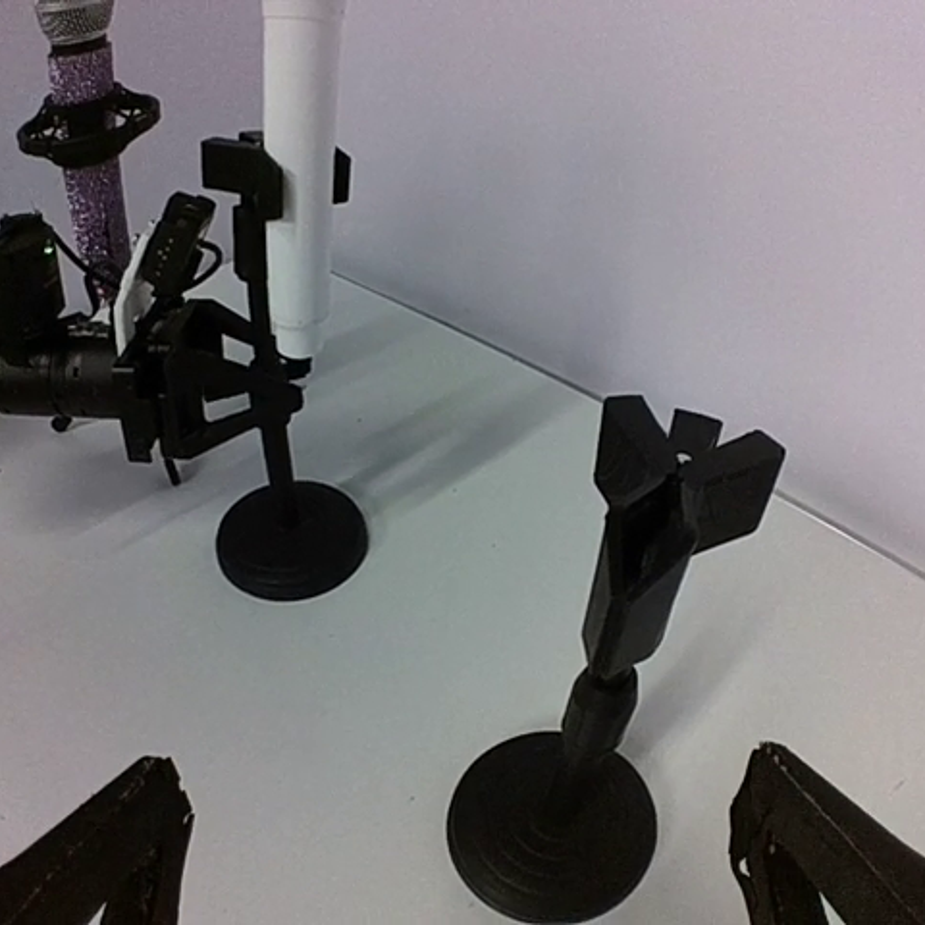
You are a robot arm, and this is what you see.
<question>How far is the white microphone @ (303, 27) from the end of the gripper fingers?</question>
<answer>about 27.6 cm</answer>
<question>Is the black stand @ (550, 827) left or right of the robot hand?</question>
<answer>right</answer>
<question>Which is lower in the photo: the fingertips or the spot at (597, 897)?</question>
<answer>the spot at (597, 897)</answer>
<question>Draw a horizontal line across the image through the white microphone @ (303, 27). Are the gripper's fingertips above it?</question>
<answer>no</answer>
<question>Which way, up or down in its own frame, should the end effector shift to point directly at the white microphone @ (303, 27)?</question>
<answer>up</answer>
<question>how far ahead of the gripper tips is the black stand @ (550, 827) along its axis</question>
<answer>about 12.4 cm</answer>
